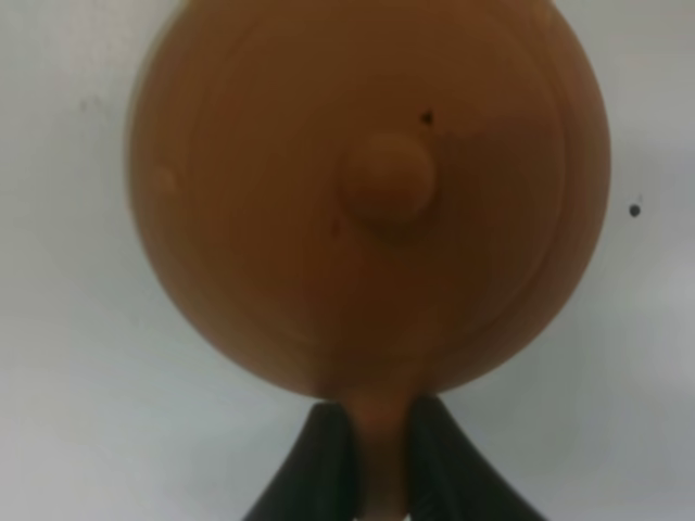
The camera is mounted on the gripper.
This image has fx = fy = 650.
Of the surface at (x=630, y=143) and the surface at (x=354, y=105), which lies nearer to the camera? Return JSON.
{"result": "surface at (x=354, y=105)"}

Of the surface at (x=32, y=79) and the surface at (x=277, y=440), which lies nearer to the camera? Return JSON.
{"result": "surface at (x=32, y=79)"}

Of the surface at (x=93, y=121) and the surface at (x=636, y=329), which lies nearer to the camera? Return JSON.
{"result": "surface at (x=93, y=121)"}

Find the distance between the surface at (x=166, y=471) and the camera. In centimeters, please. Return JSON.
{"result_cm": 16.9}

